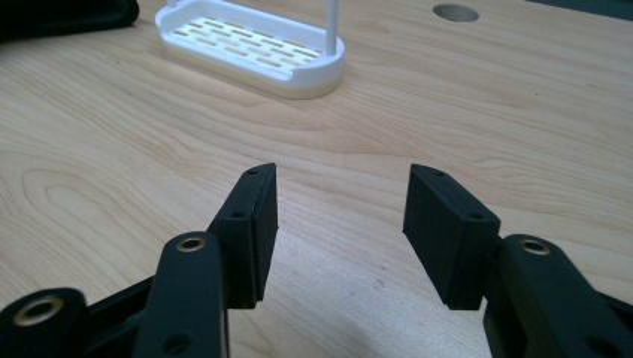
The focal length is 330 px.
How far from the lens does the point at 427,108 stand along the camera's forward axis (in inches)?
9.13

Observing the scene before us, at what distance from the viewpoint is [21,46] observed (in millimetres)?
278

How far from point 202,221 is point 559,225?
0.597 feet

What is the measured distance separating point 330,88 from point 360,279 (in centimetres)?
14.5

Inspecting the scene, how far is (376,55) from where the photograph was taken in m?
0.28

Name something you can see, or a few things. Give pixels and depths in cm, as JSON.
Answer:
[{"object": "tray", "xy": [256, 49], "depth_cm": 25.8}]

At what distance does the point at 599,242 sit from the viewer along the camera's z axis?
159 millimetres

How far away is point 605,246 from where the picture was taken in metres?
0.16

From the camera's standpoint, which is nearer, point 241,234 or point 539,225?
point 241,234

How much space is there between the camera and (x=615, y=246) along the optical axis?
0.16 m

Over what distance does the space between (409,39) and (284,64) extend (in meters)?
0.14

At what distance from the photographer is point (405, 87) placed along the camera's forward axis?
249mm

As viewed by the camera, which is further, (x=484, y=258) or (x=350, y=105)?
(x=350, y=105)

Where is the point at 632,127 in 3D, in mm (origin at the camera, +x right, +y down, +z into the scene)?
(218, -35, 222)

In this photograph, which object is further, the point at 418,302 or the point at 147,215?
the point at 147,215

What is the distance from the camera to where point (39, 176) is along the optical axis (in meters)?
0.18

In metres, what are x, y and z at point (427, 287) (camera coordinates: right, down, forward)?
(0.049, 0.048, 0.142)

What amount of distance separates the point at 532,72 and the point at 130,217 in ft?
1.03
